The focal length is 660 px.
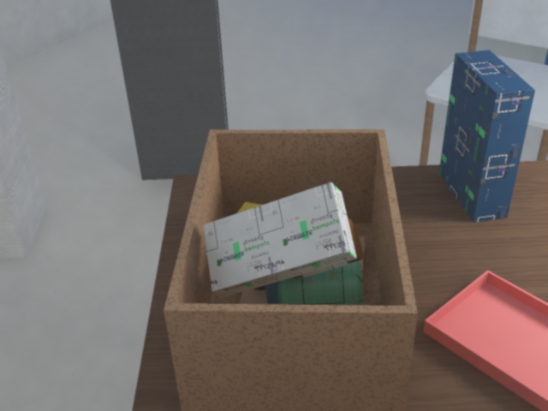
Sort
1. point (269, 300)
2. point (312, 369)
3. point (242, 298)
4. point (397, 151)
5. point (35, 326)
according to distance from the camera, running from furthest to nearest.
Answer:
1. point (397, 151)
2. point (35, 326)
3. point (242, 298)
4. point (269, 300)
5. point (312, 369)

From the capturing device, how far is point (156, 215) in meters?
2.44

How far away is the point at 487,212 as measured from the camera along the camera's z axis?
41.57 inches

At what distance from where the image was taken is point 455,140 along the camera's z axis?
3.587 feet

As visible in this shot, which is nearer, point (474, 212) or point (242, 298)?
point (242, 298)

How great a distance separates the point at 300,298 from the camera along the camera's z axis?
2.747ft

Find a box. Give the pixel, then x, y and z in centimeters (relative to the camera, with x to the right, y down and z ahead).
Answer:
(278, 241), at (0.5, 4.1, 77.0)

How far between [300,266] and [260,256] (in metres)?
0.05

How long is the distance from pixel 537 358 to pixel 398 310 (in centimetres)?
27.1

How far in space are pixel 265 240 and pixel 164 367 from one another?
0.22 metres

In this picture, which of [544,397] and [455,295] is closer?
[544,397]

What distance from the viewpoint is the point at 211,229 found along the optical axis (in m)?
0.81

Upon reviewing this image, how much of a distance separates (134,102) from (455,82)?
1601mm

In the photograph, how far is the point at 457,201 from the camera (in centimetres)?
111.2

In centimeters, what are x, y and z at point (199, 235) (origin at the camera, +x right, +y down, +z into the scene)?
(-9.5, 3.7, 83.5)

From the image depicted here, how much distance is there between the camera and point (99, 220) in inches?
95.57

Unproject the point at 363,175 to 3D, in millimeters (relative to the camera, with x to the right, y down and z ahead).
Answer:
(137, -45, 1013)

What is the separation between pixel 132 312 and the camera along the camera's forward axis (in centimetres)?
203.3
